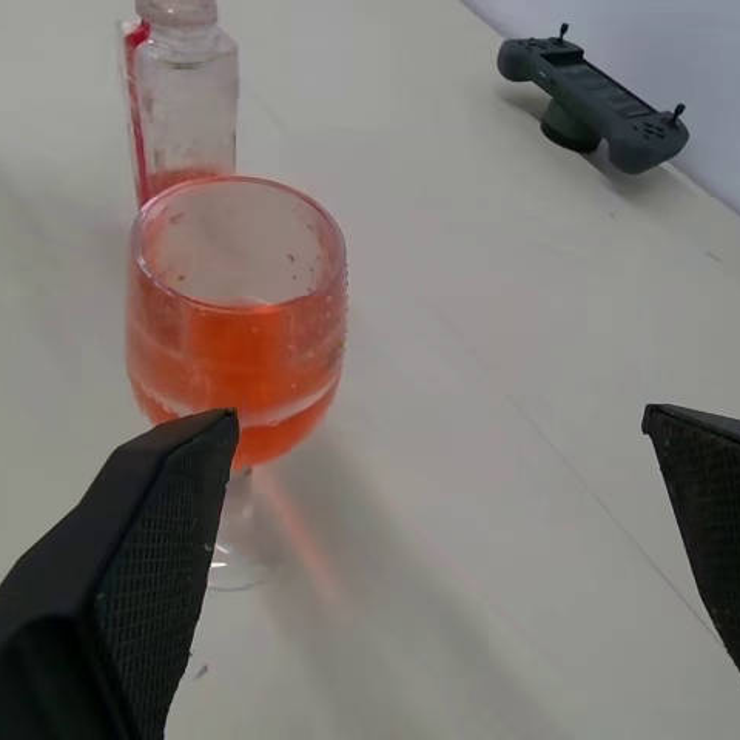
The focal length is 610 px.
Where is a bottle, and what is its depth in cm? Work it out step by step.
Pixel: (182, 107)
Endpoints: (128, 104), (238, 92)
Span in pixels = sqrt((238 - 128)**2 + (104 - 92)**2) = 111 px
Real span ~ 5.4 cm
Depth = focal length * real span / span in pixels = 610 * 5.4 / 111 = 29.7 cm
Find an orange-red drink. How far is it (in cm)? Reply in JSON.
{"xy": [232, 366], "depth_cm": 17.1}
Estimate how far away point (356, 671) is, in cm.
25.7
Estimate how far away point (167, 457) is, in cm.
7.5
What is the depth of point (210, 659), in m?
0.25
